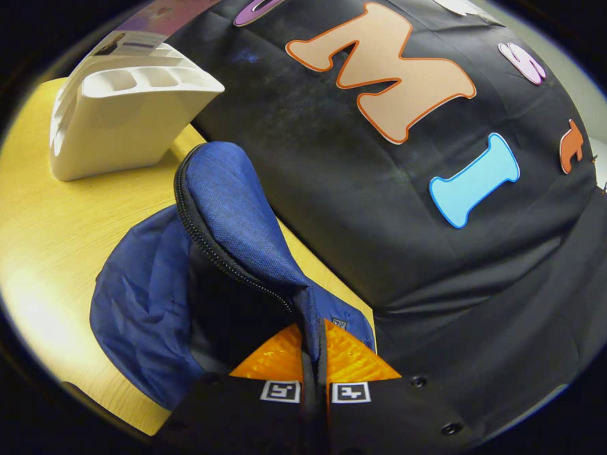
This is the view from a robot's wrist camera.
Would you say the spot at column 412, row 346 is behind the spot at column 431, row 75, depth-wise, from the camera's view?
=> Yep
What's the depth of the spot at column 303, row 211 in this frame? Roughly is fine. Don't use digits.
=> Four hundred ninety-seven millimetres
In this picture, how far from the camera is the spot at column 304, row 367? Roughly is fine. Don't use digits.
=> Seventy-nine millimetres
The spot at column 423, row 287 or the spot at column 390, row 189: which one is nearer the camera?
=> The spot at column 390, row 189
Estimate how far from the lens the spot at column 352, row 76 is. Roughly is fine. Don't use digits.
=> Three hundred thirty-four millimetres
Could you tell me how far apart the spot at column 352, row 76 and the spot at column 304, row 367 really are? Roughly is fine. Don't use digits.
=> Four hundred ninety-five millimetres
